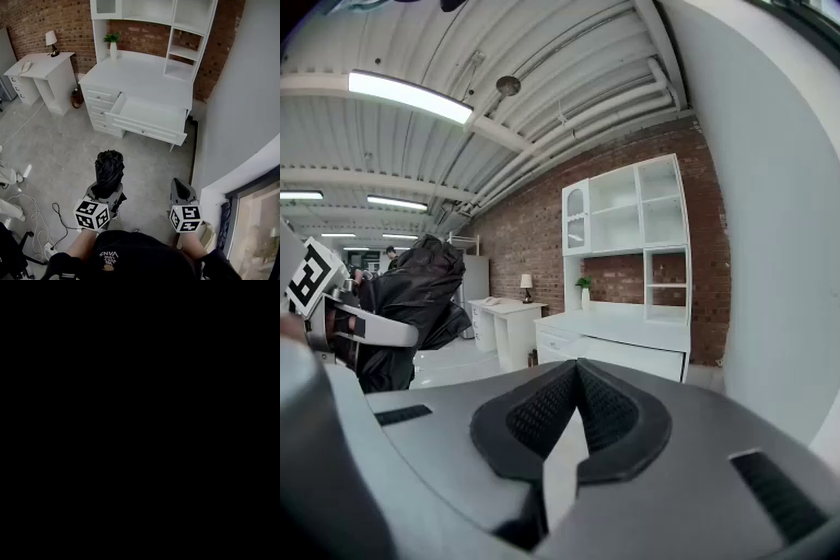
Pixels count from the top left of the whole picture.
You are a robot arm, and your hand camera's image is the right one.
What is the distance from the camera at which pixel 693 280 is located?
1047mm

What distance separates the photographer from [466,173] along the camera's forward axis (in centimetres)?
250.8

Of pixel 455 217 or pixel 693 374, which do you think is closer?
pixel 693 374

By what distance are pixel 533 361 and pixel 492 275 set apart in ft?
6.432

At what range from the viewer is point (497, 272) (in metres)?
2.966

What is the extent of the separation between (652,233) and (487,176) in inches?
118.41

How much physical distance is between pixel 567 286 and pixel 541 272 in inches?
29.62

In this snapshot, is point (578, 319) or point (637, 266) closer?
point (578, 319)

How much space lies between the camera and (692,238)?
40.80 inches

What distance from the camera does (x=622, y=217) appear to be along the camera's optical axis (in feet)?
4.307

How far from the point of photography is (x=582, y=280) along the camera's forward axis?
1478mm

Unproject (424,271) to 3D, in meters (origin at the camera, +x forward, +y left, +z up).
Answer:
(0.190, 0.181, 0.010)

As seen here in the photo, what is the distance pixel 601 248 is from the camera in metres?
1.387

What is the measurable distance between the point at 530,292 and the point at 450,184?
277.8 cm

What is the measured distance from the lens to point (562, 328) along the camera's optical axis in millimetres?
1049

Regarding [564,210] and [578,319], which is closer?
[578,319]

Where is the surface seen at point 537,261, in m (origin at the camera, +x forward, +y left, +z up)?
(2.213, 0.302, 0.256)
